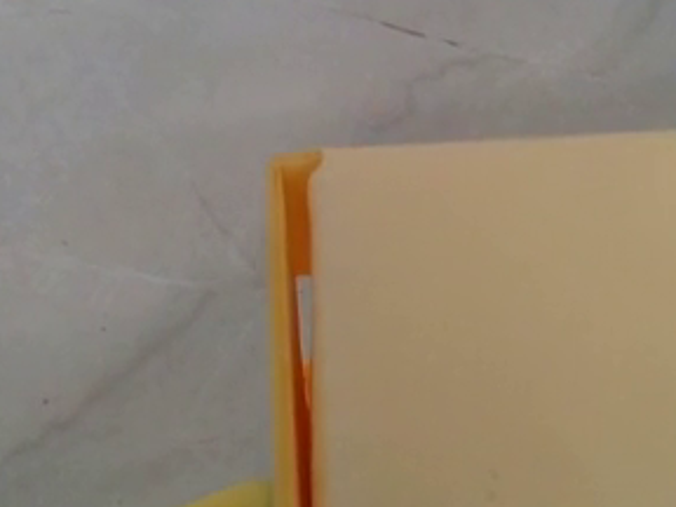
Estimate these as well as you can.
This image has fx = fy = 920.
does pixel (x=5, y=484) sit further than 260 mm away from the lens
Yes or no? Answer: No
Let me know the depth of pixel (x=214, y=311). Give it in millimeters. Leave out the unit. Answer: 169
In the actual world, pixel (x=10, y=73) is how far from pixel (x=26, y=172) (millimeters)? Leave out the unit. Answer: 27
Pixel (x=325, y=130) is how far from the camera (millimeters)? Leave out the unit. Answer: 189
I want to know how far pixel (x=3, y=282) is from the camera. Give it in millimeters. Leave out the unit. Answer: 172
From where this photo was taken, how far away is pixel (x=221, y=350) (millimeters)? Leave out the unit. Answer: 165
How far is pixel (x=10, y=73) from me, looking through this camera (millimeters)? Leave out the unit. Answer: 197
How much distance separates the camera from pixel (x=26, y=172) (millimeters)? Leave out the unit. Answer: 184
